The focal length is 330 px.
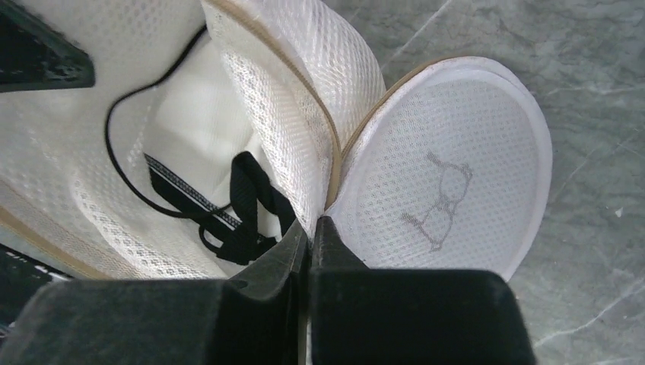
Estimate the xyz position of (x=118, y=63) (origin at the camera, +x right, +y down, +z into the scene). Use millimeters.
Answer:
(-111, -62, 172)

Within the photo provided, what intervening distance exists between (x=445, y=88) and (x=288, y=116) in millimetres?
101

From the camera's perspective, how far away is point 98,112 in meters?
0.179

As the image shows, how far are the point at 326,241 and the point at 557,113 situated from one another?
20.2cm

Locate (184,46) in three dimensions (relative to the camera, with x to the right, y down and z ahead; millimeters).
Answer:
(-90, -84, 204)

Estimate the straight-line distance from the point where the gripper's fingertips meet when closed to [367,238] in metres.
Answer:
0.041

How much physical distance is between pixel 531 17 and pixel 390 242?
6.91 inches

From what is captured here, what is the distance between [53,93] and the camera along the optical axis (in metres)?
0.155

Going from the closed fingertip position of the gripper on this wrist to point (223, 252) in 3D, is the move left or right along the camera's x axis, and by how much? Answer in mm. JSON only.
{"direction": "left", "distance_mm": 56}

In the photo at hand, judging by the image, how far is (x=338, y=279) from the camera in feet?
0.110

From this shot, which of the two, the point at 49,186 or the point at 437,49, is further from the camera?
the point at 437,49

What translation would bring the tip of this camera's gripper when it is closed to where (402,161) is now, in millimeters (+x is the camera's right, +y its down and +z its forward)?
(47, -30, 35)

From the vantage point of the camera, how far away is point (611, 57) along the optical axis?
0.695 ft

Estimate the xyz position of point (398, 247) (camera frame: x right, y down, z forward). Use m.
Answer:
(0.040, 0.038, 0.188)

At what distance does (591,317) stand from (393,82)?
21.5cm

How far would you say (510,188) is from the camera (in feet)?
0.700

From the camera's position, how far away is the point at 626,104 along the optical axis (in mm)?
213

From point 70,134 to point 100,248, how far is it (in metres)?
0.061

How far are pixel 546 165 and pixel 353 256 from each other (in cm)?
18.8

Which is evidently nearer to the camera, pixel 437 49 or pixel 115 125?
pixel 115 125

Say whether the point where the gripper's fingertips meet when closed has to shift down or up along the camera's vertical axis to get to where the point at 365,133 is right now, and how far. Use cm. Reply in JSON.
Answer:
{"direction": "up", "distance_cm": 4.1}

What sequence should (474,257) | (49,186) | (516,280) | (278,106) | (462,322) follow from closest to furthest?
1. (462,322)
2. (278,106)
3. (49,186)
4. (474,257)
5. (516,280)

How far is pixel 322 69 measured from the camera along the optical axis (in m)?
0.170

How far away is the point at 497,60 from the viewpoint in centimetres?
22.0

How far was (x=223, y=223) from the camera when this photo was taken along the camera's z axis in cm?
20.2

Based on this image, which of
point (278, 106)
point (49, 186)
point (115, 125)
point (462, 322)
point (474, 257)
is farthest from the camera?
point (474, 257)
